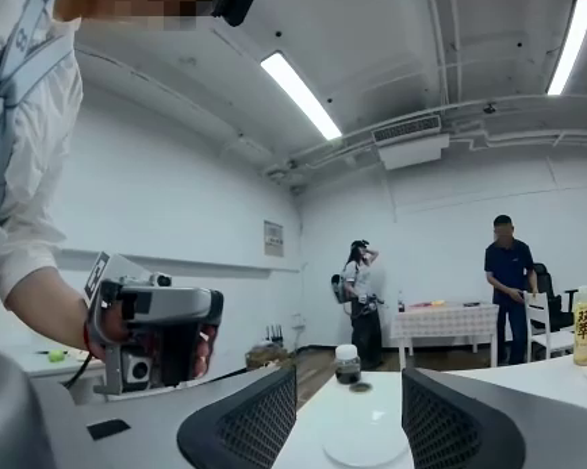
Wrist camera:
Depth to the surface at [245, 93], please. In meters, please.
2.21 meters.
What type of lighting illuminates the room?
Bright, linear ceiling lights.
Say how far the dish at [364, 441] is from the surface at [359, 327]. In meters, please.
2.14 meters.
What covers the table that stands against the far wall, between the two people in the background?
A checkered tablecloth.
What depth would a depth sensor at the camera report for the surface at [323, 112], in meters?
2.00 meters.
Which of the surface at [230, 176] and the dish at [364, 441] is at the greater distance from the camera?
The surface at [230, 176].
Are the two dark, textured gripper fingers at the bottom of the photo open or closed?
The gripper is open, with a clear gap between its fingers.
